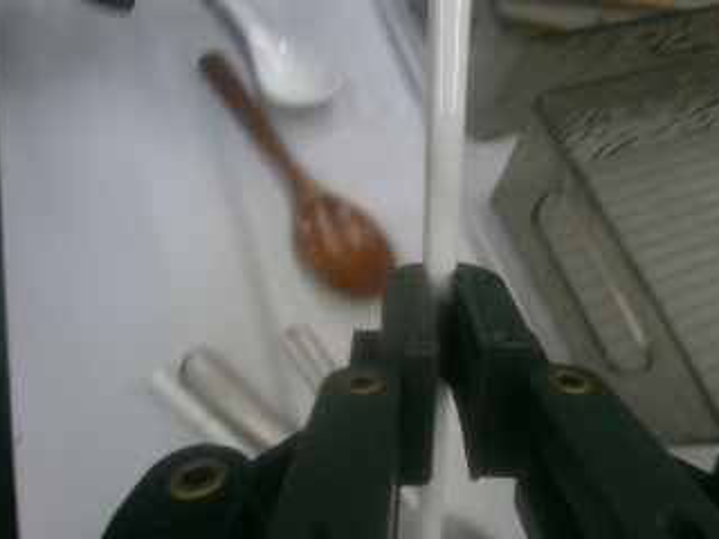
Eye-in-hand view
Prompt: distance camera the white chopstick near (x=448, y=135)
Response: 0.083 m

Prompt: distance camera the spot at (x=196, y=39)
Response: 0.304 m

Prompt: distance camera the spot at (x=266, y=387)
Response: 0.227 m

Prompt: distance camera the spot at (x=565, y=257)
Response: 0.215 m

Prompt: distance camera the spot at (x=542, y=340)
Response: 0.240 m

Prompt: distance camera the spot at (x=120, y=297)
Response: 0.241 m

